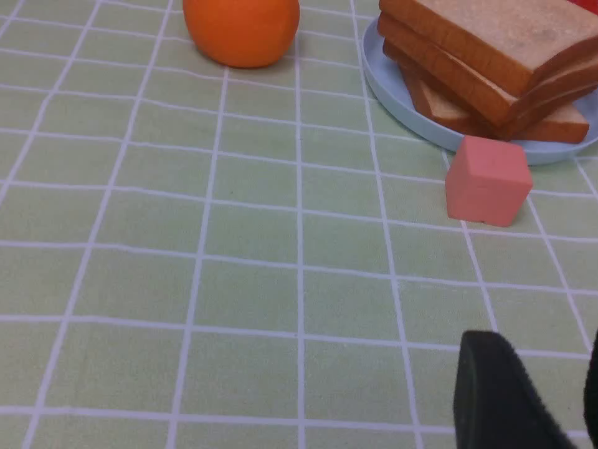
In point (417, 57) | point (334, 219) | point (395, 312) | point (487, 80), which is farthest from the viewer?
point (417, 57)

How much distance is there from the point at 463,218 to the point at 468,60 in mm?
96

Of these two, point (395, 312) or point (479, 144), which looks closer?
point (395, 312)

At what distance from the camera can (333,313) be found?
0.26m

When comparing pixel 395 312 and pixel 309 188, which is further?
pixel 309 188

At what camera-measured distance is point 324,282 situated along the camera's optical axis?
0.27 meters

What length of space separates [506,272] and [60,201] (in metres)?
0.23

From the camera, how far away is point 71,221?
0.902 ft

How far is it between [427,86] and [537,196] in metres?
0.10

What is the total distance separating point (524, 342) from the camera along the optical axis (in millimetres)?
265

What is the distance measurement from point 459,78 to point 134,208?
0.21 meters

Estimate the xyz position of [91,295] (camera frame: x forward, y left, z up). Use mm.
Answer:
(248, 89, -31)

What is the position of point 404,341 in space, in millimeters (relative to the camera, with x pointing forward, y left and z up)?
(256, -49, -54)

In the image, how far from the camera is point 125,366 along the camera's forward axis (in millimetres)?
227

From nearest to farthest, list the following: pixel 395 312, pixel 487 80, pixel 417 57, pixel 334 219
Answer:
pixel 395 312 → pixel 334 219 → pixel 487 80 → pixel 417 57

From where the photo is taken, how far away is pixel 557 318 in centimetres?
27.9

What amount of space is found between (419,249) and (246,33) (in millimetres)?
179

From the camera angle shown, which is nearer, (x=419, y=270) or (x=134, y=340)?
(x=134, y=340)

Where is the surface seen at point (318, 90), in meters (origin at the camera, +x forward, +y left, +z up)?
(0.389, -0.014, 0.093)

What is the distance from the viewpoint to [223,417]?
0.22 meters

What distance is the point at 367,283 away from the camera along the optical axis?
0.28 m

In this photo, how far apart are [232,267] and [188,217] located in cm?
3.8

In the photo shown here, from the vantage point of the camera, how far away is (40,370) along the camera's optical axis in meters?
0.22
